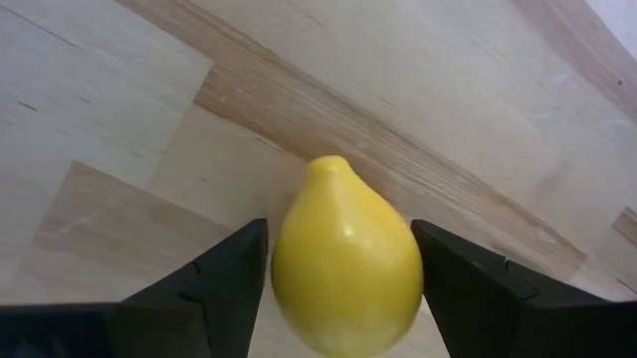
| the smooth yellow lemon at pixel (347,261) distance from fingertips | 3 cm |
